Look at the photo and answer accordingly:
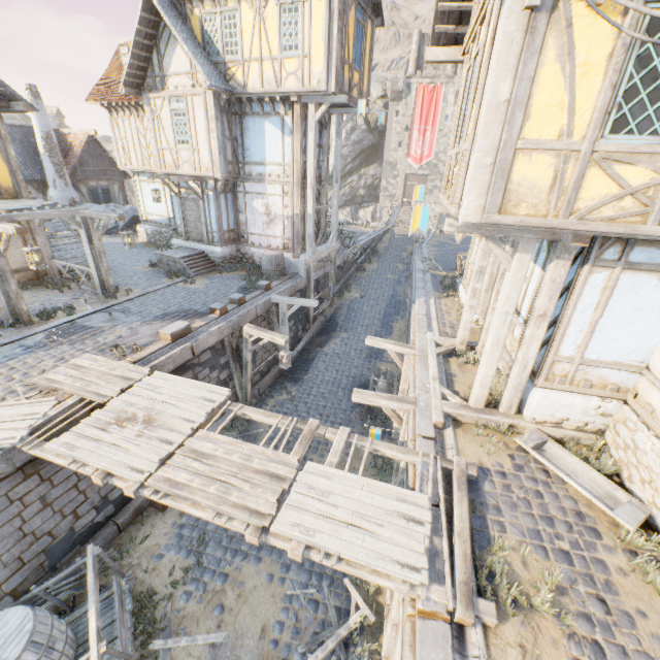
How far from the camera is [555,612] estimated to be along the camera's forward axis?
13.0 feet

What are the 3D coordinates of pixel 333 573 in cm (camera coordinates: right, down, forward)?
(8, 532, 720)

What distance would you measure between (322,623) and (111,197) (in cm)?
2961

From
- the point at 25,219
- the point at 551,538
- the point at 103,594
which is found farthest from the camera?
the point at 25,219

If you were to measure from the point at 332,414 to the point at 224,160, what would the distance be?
11.2 m

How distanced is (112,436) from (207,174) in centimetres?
1189

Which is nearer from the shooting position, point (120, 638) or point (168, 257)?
point (120, 638)

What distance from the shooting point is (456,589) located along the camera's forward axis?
13.0 ft

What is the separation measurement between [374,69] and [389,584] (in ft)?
319

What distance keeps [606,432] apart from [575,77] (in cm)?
595

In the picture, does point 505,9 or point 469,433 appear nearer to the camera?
point 505,9

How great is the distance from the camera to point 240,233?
15.9 m

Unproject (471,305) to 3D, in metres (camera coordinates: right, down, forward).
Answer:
(3.75, -0.64, 8.73)

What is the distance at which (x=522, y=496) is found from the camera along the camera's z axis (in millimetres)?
5367

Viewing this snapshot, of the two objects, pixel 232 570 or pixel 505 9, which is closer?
pixel 505 9

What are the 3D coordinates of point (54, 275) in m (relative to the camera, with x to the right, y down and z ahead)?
(-10.92, -2.14, 13.06)

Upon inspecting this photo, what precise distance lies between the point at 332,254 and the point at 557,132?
13301 millimetres

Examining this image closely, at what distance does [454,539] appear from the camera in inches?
179

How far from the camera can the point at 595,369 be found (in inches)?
239

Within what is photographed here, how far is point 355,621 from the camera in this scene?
6.31 metres

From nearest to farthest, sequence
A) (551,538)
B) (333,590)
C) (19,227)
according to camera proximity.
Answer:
(551,538)
(333,590)
(19,227)

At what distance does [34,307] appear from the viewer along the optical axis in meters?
11.0

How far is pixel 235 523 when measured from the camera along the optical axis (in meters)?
4.62
